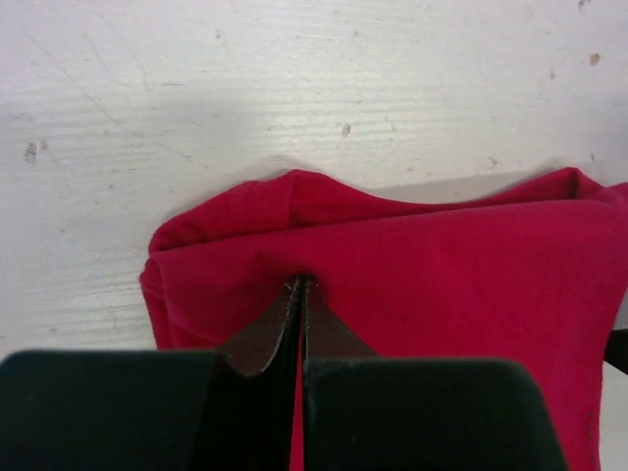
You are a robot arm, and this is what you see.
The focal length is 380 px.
- How far is pixel (142, 325) from where the picture was taken in inches? Leave out the unit.
= 6.3
- Along the viewing direction, how far away is pixel (30, 37) in inches? Leave out the unit.
= 5.1
- Estimate the camera's range to pixel (146, 293). (in inches) Leave out the unit.
= 5.9
- Pixel (105, 132) to pixel (276, 242), how far in inches? Leave out the unit.
= 3.0
- camera to pixel (276, 242) distance pls
(in inches) Leave out the unit.
= 5.7
- What's the 3D distance pixel (425, 121) to pixel (142, 325) in inches? Leave out the unit.
= 5.9
